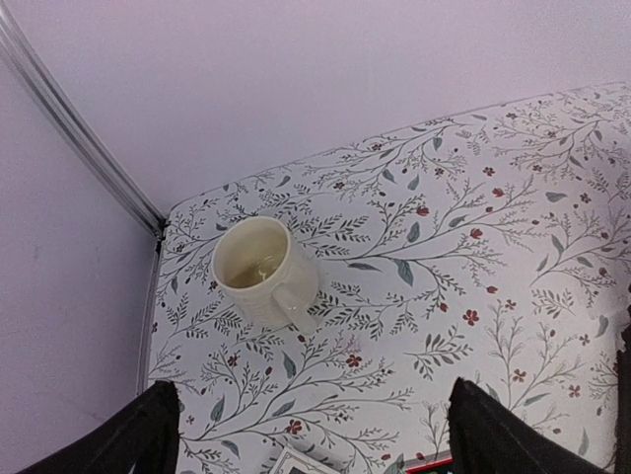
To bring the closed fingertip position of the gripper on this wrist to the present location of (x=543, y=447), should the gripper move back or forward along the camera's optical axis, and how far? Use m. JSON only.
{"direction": "back", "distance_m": 0.043}

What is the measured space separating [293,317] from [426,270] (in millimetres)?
158

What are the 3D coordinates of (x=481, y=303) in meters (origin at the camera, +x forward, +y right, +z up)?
(0.314, 0.175, -0.073)

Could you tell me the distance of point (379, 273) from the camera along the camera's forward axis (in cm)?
37.3

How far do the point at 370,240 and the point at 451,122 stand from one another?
25.5 cm

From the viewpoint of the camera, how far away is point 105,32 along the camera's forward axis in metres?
0.325

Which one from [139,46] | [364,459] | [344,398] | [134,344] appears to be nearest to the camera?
[364,459]

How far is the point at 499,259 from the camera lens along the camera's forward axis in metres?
0.336

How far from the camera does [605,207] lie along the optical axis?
12.60 inches

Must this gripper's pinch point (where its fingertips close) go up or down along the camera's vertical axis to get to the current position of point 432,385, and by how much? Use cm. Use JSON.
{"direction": "down", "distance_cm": 9.3}

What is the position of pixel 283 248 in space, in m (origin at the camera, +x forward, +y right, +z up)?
(0.367, -0.032, -0.017)

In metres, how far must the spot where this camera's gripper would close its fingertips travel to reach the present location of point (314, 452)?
0.239

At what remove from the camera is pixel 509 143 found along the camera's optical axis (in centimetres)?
43.0

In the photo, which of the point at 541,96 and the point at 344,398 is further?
the point at 541,96

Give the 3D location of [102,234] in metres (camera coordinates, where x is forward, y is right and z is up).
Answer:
(0.445, -0.321, -0.003)

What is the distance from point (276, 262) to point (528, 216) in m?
0.313

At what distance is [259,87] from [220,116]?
0.073 metres

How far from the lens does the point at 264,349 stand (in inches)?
14.05

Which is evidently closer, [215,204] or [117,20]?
[117,20]

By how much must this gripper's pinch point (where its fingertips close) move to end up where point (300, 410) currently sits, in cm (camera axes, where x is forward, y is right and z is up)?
(21.0, -1.3, -12.5)

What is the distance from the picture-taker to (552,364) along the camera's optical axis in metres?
0.251

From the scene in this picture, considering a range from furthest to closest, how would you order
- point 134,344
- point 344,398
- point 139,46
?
point 134,344 → point 139,46 → point 344,398

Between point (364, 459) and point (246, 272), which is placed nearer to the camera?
point (364, 459)

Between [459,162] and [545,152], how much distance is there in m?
0.138

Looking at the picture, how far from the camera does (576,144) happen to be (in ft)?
1.283

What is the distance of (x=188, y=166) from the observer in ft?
1.683

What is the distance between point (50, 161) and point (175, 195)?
9.02 inches
